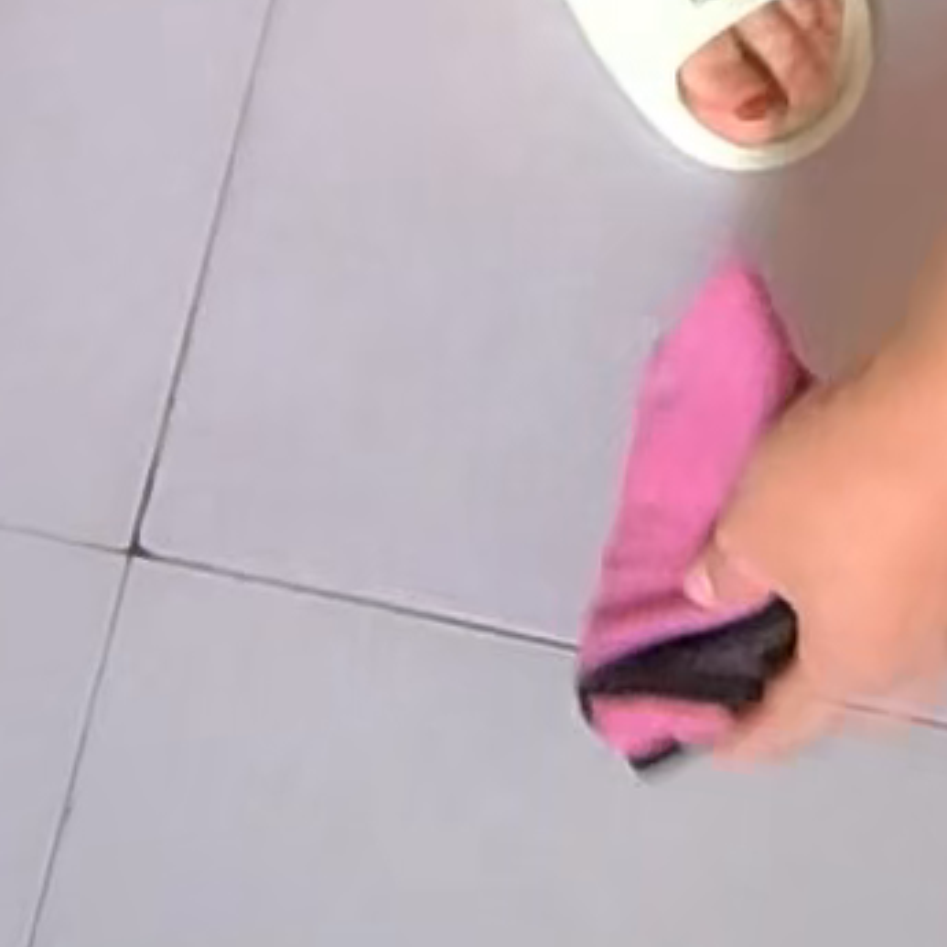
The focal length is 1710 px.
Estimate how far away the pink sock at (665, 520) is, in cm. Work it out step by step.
Endpoints: (752, 269), (634, 771)
Actual size ≈ 15.6 cm
Apparent size = √((752 − 634)² + (771 − 269)²) = 516 px
Depth = focal length × actual size ÷ apparent size = 1710 × 15.6 ÷ 516 = 51.7 cm
